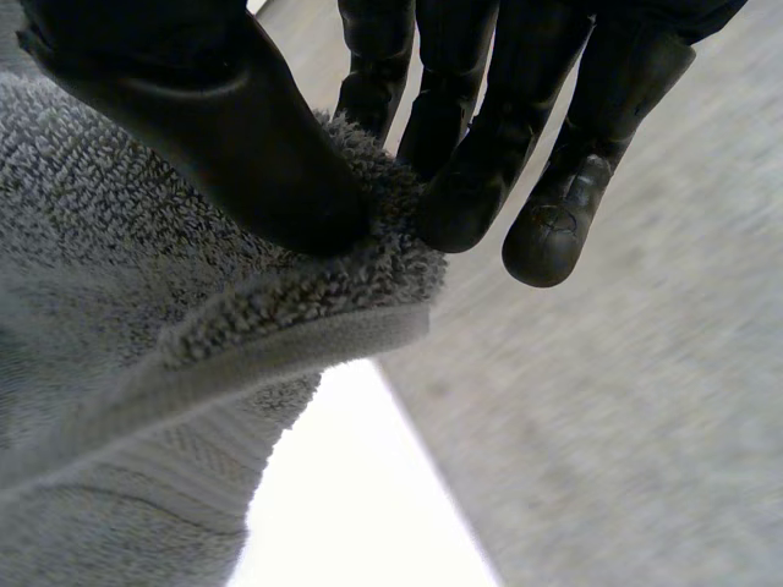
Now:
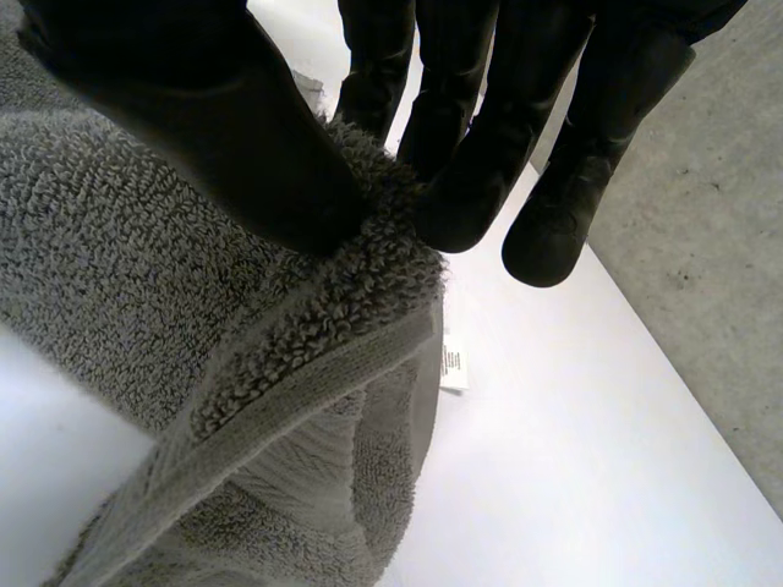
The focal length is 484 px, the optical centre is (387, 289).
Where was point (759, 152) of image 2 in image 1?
[489, 290]
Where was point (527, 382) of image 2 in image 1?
[260, 514]
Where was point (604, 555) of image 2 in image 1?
out of view
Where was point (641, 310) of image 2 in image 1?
[409, 415]
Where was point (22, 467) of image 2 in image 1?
out of view
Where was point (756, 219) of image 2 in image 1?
[488, 344]
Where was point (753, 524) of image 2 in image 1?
out of view
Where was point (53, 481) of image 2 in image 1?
out of view
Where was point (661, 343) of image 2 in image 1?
[424, 445]
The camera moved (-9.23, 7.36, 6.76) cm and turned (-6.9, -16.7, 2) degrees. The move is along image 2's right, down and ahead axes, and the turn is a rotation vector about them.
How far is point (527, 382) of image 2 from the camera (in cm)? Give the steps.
In image 1: (260, 514)
Lens distortion: small
With the camera's turn undone = (260, 514) rotated by (6.9, 16.7, -2) degrees = (413, 442)
Shift in x = 413 − 527 = -114 px
Pixels from centre = 413 − 387 = 26 px
Depth = (focal length × move right − pixels from centre × move ahead) ÷ shift = (484 × (-9.23) − 26 × 6.76) ÷ (-114) = (-4467.32 − 175.76) ÷ (-114) = -4643.08 ÷ (-114) = 40.7 cm
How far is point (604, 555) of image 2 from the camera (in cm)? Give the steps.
In image 1: out of view, so can't triangulate
Estimated depth ≈ 34.1 cm
